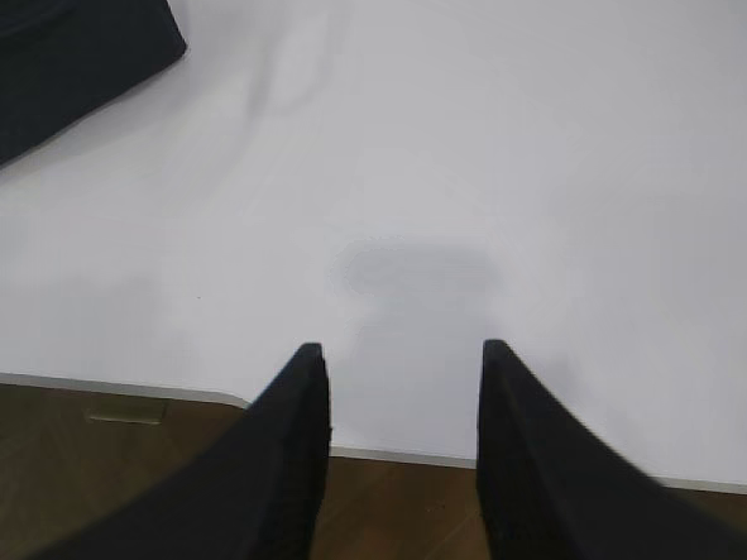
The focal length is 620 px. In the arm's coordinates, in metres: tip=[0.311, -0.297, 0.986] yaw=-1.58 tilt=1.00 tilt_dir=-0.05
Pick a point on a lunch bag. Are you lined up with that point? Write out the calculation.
Lunch bag: pixel (76, 43)
Spot straight below the gripper: (367, 552)
Offset right in the picture ~ -0.203 m
Offset up in the picture ~ 0.309 m
Picture right, in the arm's axes = (cos(yaw), sin(yaw)) = (cos(-1.58), sin(-1.58)) = (-0.009, -1.000)
Picture up, in the arm's axes = (-sin(yaw), cos(yaw)) = (1.000, -0.009)
Move = offset right * picture right + offset up * picture up = -0.203 * (-0.009, -1.000) + 0.309 * (1.000, -0.009) = (0.311, 0.200) m
Target = tip + move = (0.311, -0.297) + (0.311, 0.200) = (0.622, -0.097) m
Length of the move = sqrt(0.311**2 + 0.200**2) = 0.370 m
Lined up (within 0.02 m)? 0.370 >= 0.02, so no
